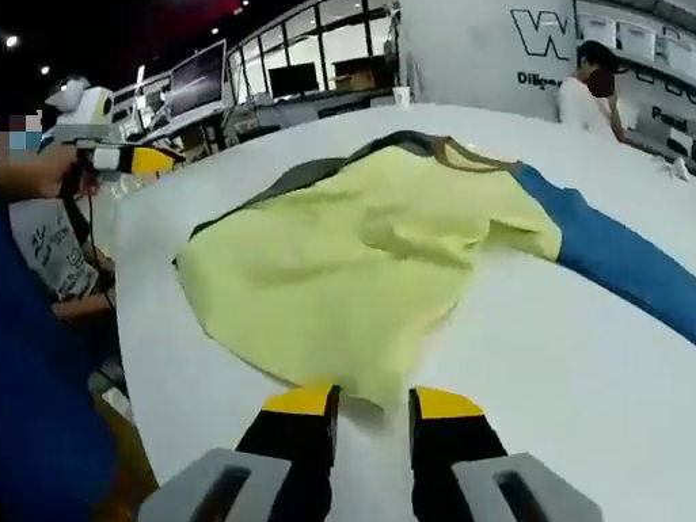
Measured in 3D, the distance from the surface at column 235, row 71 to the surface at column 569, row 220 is 274.7 inches.
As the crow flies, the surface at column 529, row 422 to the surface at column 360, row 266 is 6.0 inches.
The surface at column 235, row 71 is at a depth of 198.8 inches.
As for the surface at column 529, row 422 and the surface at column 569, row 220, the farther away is the surface at column 569, row 220.
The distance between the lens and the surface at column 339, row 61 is 136.3 inches.
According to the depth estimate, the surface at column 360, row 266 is 8.3 inches from the camera.
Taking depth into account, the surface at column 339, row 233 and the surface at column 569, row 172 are 15.3 inches apart.
